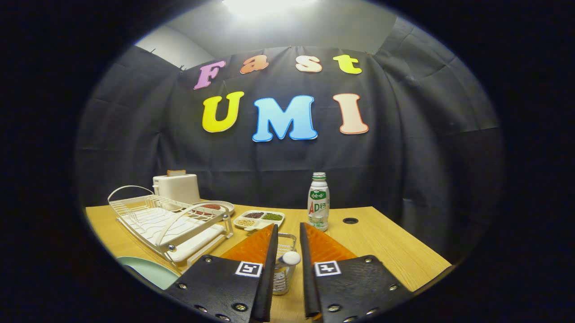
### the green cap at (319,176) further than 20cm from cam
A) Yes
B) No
A

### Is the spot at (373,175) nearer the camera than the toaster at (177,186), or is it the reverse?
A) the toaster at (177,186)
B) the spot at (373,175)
A

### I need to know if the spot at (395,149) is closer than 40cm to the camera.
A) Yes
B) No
B

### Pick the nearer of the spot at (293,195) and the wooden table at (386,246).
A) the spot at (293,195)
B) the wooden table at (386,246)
B

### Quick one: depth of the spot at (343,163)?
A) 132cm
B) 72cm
B

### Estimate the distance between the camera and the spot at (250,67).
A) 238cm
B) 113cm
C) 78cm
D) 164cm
C

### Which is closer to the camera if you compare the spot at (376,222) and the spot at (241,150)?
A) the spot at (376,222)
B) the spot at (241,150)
A

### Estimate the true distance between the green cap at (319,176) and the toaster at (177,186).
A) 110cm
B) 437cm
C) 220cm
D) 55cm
D

